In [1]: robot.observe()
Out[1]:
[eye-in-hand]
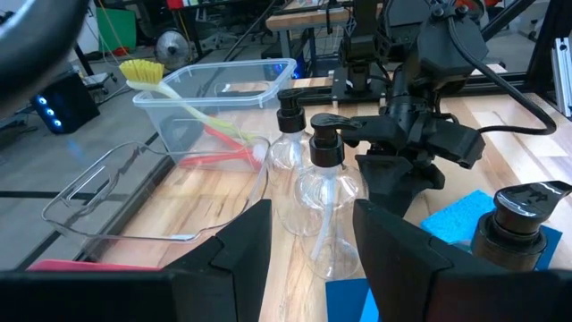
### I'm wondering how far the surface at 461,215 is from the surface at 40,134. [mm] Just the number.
3693

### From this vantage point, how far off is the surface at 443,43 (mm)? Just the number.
283

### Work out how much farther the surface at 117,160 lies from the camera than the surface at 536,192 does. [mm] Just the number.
332

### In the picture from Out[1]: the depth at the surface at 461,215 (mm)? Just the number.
338

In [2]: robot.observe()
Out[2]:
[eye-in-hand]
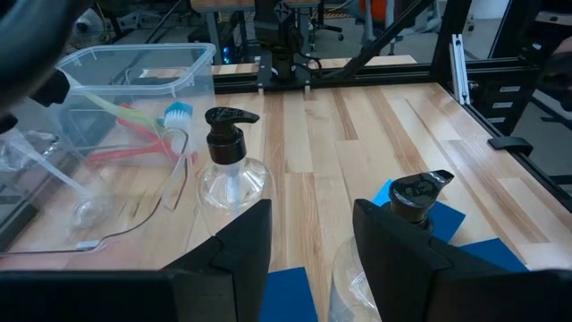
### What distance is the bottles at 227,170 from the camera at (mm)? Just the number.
255

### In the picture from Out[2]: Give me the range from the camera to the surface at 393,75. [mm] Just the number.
649

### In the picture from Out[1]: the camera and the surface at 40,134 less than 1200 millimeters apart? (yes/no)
No

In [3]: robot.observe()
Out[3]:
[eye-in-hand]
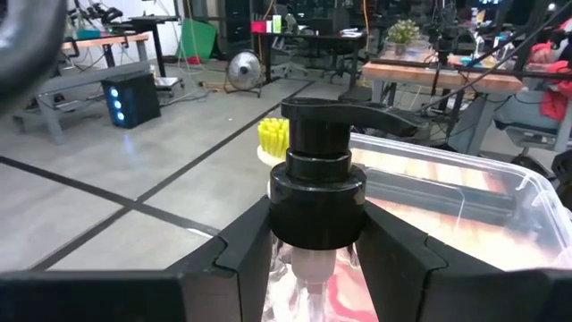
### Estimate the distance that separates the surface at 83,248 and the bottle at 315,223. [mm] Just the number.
1801

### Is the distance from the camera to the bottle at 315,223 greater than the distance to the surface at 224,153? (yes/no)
No

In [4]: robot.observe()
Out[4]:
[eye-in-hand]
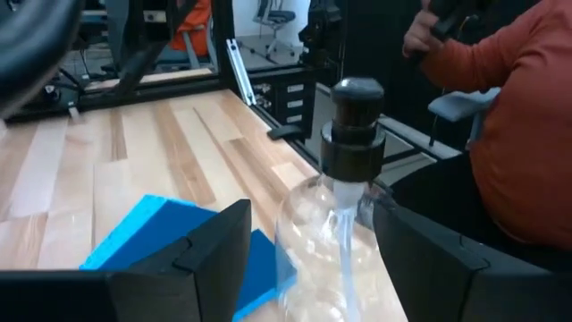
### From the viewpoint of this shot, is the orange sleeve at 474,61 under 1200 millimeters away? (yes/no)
Yes

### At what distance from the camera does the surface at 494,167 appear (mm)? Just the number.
622

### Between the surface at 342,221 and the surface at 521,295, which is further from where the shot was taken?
surface at 342,221

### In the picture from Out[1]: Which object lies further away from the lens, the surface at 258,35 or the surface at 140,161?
surface at 258,35

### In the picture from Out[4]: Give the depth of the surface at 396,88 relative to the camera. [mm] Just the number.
2251

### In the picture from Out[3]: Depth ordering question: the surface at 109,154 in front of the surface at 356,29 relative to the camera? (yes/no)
Yes

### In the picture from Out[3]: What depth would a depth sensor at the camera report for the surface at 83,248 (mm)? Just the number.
1477

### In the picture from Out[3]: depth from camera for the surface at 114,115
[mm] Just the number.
2884

